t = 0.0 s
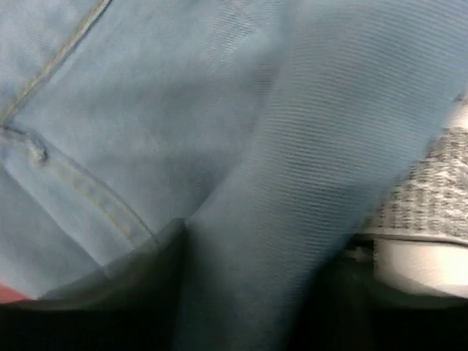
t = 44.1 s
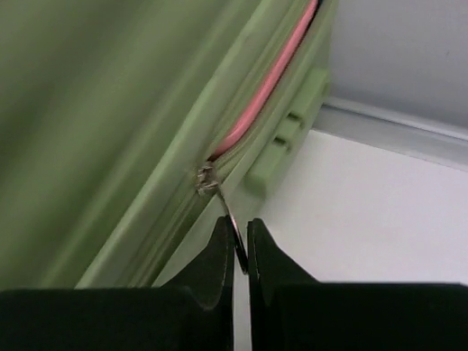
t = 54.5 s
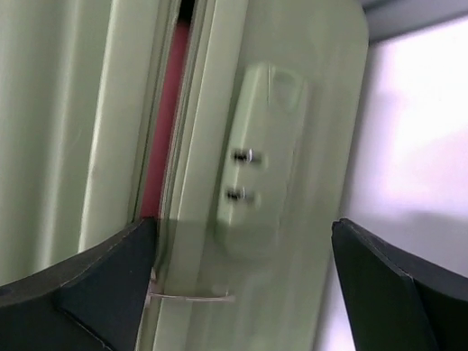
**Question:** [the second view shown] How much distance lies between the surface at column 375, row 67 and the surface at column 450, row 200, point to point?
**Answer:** 12.4 cm

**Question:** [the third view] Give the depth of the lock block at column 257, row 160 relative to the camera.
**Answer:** 15.3 cm

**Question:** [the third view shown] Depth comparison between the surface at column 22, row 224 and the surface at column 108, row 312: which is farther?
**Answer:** the surface at column 22, row 224

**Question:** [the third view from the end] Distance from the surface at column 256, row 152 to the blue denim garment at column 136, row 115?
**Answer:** 8.4 cm

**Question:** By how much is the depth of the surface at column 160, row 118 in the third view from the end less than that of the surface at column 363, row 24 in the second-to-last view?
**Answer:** 10.2 cm

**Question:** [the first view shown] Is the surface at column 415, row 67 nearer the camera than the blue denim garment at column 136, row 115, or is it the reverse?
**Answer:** the surface at column 415, row 67

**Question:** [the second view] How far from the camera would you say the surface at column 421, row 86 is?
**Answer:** 28.5 cm

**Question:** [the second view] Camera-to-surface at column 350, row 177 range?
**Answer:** 27.2 cm

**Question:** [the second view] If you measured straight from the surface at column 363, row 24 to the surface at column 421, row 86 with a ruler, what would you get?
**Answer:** 7.2 cm

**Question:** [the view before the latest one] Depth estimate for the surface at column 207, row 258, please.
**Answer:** 9.9 cm

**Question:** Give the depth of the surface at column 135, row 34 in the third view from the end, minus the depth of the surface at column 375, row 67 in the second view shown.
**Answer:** -12.9 cm

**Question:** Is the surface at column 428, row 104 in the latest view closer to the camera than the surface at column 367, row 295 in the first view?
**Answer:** no

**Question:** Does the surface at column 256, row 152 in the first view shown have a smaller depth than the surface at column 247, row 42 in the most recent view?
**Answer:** yes

